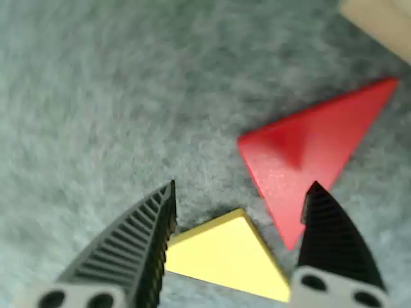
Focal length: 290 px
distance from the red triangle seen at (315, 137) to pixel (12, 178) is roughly 18 cm
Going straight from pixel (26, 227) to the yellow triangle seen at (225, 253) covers 14 cm.
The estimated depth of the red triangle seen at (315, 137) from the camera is 14 cm.
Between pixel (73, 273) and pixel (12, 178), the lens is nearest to pixel (73, 273).
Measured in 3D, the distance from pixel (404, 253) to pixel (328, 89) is 10 cm.
